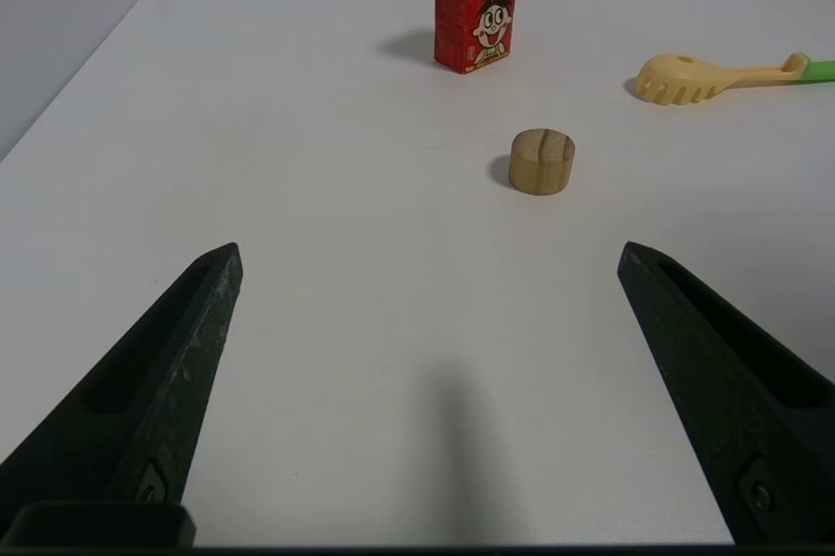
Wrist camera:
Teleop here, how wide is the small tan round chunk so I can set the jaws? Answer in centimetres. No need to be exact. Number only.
3

